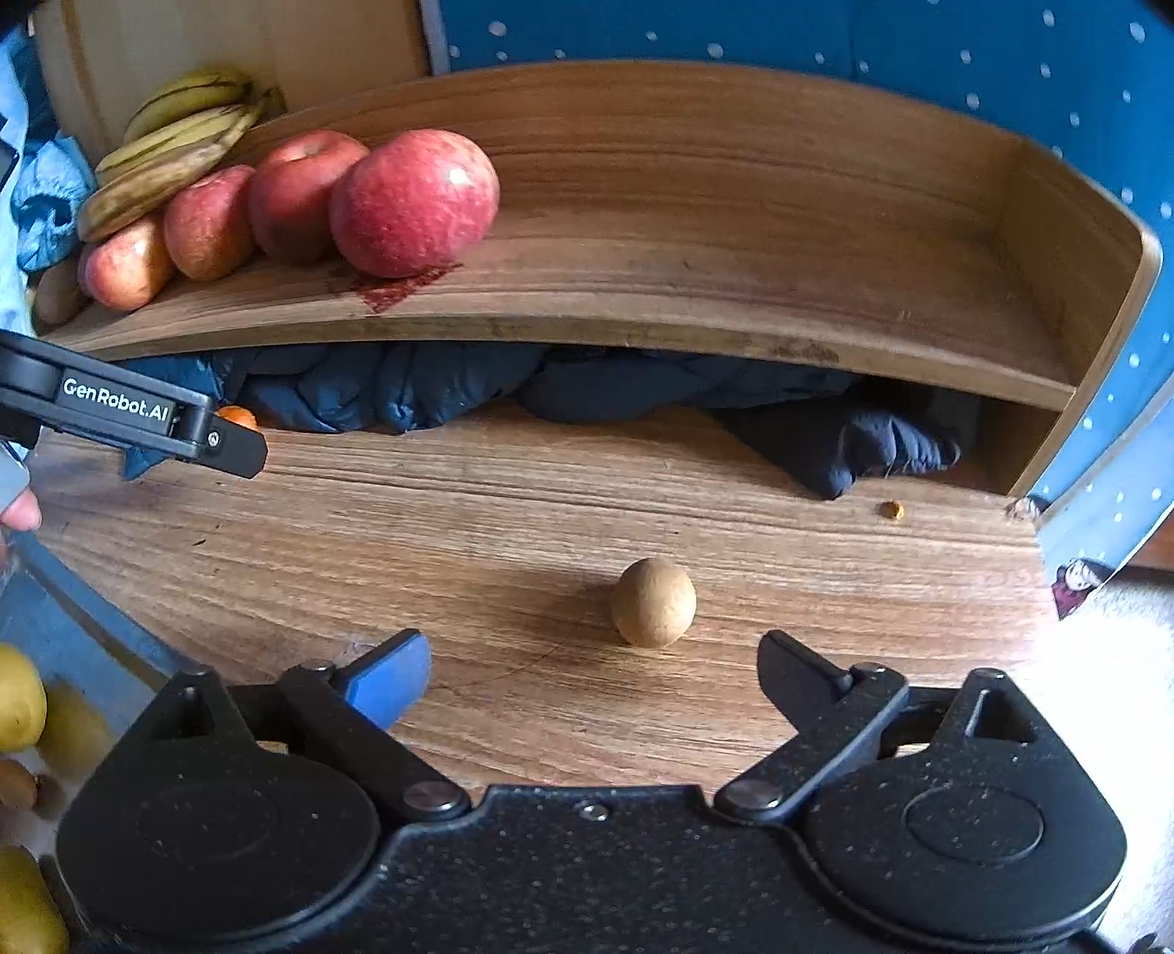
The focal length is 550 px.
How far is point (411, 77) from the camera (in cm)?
20.1
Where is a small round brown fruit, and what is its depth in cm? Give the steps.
Pixel: (654, 602)
Opposite edges: (653, 558), (653, 649)
Size in pixels = 649 − 558 = 91 px
Real size ≈ 2.8 cm
Depth = focal length × real size / size in pixels = 550 × 2.8 / 91 = 16.9 cm
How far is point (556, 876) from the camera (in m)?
0.04
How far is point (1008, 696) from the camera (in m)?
0.07
